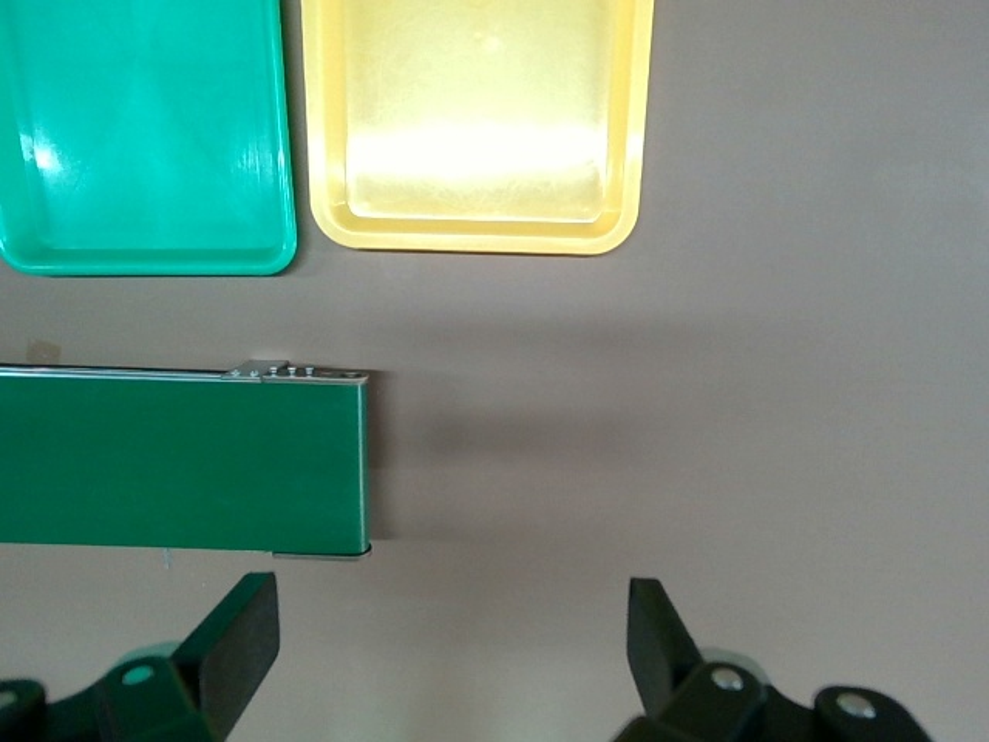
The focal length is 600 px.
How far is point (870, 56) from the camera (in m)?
0.47
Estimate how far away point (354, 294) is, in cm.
52.4
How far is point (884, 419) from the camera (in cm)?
54.5
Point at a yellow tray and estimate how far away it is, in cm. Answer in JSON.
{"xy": [475, 124], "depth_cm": 48.9}
